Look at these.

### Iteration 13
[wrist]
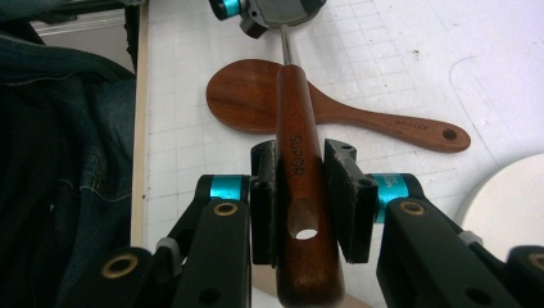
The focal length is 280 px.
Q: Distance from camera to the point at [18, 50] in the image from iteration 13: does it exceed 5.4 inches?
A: yep

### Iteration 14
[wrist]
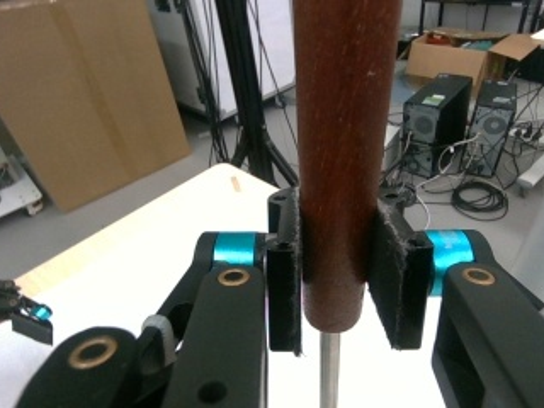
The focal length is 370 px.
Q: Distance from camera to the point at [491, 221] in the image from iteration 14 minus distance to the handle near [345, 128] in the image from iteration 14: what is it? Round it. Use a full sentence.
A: Behind the handle near [345, 128] in the image from iteration 14, at a greater camera distance, sits the point at [491, 221] in the image from iteration 14, by 54 inches.

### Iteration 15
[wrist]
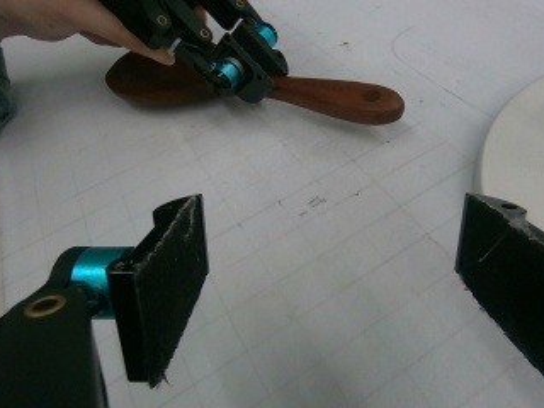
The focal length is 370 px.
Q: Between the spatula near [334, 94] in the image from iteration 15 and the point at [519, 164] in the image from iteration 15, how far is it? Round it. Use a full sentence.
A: In the real scene, the point at [519, 164] in the image from iteration 15 and the spatula near [334, 94] in the image from iteration 15 are separated by 4 inches, point to point.
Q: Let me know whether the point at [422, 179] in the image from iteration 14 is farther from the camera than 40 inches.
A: yep
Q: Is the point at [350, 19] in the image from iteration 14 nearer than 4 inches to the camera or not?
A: yep
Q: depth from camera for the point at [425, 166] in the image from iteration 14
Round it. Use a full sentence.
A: Measured from the camera, the point at [425, 166] in the image from iteration 14 is 66 inches away.
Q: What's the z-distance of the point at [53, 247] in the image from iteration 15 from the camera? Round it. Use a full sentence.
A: The depth of the point at [53, 247] in the image from iteration 15 is 8 inches.
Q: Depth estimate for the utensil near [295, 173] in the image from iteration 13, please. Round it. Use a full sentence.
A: The distance from the camera to the utensil near [295, 173] in the image from iteration 13 is 4 inches.
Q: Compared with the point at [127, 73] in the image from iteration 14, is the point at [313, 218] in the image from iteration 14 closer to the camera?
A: yep
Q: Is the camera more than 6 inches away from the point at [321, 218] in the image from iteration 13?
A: nope
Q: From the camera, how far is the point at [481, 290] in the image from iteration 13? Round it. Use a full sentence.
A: Looking through the camera, the point at [481, 290] in the image from iteration 13 is about 2 inches away.
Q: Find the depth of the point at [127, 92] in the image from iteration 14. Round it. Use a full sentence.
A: The camera is separated from the point at [127, 92] in the image from iteration 14 by 73 inches.
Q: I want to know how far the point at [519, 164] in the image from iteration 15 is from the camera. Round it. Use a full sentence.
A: The camera sees the point at [519, 164] in the image from iteration 15 at a depth of 7 inches.
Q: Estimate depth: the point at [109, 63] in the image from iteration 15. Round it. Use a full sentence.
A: Along the camera's viewing axis, the point at [109, 63] in the image from iteration 15 is 13 inches out.
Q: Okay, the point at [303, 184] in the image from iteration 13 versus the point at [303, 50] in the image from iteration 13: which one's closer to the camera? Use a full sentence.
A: Between the point at [303, 184] in the image from iteration 13 and the point at [303, 50] in the image from iteration 13, the one that comes first in depth is the point at [303, 184] in the image from iteration 13.
